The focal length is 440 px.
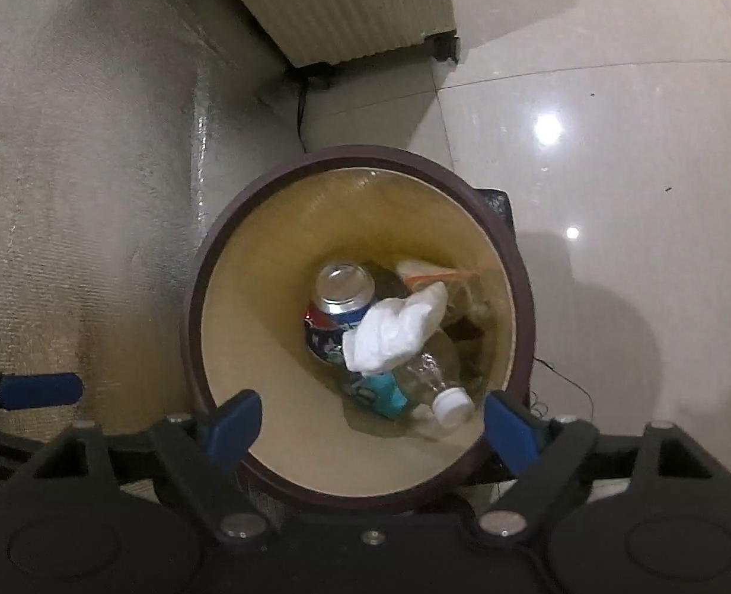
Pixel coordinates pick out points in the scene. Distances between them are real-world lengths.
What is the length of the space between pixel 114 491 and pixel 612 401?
77.7 centimetres

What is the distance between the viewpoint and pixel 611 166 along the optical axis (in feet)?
2.29

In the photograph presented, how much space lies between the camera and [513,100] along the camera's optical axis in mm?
760

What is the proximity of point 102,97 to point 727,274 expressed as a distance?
38.23 inches

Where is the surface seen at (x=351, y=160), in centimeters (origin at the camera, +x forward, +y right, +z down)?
(29.0, -1.0, -9.3)

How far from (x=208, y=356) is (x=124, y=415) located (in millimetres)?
101

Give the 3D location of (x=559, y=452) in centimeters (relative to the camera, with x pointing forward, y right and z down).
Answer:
(7.6, 3.8, 3.1)

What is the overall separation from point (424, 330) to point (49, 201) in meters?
0.32

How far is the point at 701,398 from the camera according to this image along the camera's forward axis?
608 mm

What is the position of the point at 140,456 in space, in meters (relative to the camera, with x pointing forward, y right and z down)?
(0.077, -0.046, 0.032)

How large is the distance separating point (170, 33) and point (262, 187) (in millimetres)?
330

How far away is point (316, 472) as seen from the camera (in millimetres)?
313

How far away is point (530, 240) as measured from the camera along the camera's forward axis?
732 mm

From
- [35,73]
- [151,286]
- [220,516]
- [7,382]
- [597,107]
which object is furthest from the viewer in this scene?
[597,107]

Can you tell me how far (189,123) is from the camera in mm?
476

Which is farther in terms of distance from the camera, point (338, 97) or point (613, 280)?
point (338, 97)

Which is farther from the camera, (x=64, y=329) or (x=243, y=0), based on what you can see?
(x=243, y=0)

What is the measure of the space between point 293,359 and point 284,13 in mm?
594

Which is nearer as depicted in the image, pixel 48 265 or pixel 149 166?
pixel 48 265

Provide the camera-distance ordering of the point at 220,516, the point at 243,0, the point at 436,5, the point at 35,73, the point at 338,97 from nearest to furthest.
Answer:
the point at 220,516 < the point at 35,73 < the point at 243,0 < the point at 436,5 < the point at 338,97

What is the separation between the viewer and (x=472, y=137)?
0.78 m

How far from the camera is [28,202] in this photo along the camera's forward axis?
0.25 meters

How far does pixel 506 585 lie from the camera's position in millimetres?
44
